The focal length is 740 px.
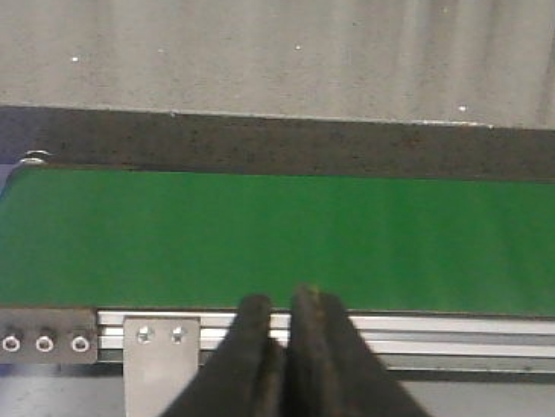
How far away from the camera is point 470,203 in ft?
1.465

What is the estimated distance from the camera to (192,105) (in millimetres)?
506

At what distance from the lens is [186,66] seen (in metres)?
0.594

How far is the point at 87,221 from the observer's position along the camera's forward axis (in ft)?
1.323

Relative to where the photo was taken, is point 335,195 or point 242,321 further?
point 335,195

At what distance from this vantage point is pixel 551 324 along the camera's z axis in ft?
1.127

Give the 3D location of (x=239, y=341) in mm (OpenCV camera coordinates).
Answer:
(-5, 19, 105)

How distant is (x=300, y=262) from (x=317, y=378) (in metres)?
0.281

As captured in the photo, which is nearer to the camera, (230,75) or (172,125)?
(172,125)

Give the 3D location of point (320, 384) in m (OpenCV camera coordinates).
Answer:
(0.005, 0.021, 0.092)

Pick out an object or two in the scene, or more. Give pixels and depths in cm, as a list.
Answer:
- metal bracket (161,369): 34.1 cm

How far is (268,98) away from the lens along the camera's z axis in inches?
20.97

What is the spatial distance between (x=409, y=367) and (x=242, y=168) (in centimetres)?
21.2

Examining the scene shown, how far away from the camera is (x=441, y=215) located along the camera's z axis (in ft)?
1.413

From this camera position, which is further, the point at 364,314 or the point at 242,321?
the point at 364,314

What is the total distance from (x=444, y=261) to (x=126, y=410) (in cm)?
17.1

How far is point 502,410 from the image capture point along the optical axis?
1.287ft

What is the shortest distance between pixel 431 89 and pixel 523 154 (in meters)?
0.096
